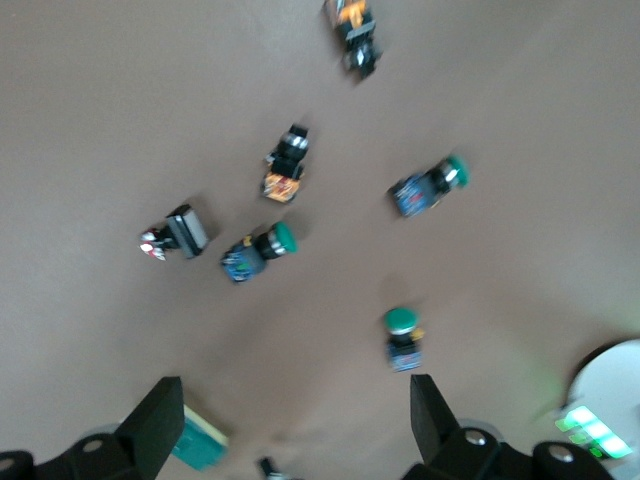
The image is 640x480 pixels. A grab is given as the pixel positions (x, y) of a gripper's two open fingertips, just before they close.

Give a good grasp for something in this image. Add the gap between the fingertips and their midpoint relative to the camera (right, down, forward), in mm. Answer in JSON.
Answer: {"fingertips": [[382, 343], [425, 334]], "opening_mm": 58, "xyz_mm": [106, 127, 502]}

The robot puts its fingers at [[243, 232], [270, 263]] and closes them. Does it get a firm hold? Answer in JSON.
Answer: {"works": true}

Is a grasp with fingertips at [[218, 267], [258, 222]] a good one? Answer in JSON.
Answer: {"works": true}

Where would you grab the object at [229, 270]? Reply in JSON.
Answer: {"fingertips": [[243, 227], [273, 268]]}

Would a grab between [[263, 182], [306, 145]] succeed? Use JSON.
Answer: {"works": false, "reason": "too_narrow"}

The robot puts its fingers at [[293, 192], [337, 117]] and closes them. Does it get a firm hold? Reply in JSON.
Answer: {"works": false, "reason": "finger_hits_object"}

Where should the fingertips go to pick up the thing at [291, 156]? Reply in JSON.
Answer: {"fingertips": [[256, 158], [312, 169]]}

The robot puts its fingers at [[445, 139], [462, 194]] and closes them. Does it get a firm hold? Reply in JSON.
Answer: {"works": true}

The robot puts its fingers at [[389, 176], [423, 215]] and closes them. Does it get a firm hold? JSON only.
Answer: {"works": true}

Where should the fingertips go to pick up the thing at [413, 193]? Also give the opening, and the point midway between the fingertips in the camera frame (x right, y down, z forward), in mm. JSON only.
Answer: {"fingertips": [[415, 157], [430, 214]], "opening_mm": 69, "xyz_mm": [114, -62, 434]}

